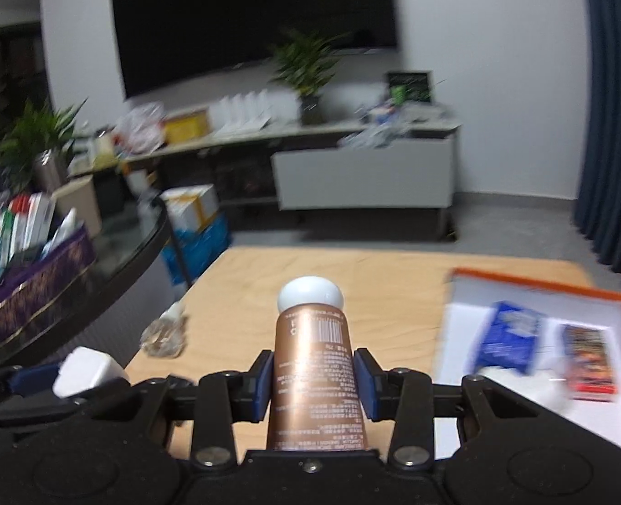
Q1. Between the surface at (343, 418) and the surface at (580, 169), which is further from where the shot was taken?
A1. the surface at (580, 169)

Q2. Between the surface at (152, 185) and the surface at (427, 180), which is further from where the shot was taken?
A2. the surface at (152, 185)

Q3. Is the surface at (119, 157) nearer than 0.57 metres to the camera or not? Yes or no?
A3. no

